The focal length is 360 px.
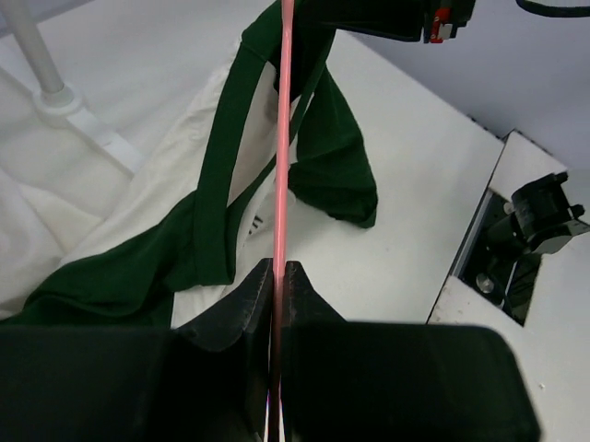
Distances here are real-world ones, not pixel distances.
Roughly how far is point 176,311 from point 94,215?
0.587 feet

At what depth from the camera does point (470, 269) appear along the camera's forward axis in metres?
0.529

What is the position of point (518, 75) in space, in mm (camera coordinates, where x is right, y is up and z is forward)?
(413, 274, 648)

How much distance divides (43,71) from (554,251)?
0.671 meters

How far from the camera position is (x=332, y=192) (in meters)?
0.471

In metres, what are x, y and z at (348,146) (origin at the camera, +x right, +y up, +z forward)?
(0.064, 0.088, 0.399)

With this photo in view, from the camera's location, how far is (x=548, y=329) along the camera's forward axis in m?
0.518

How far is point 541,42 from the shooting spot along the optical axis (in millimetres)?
597

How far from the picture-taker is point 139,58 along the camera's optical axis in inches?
21.51

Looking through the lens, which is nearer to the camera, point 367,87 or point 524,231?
point 524,231

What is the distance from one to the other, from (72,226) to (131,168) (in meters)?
0.101

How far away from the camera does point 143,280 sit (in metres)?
0.306

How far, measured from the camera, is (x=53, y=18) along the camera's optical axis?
21.11 inches

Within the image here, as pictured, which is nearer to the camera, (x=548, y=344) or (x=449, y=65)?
(x=548, y=344)

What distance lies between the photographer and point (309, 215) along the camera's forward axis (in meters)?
0.500

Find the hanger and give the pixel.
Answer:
(281, 139)

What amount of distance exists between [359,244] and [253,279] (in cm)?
39.6

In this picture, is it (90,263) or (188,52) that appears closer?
(90,263)
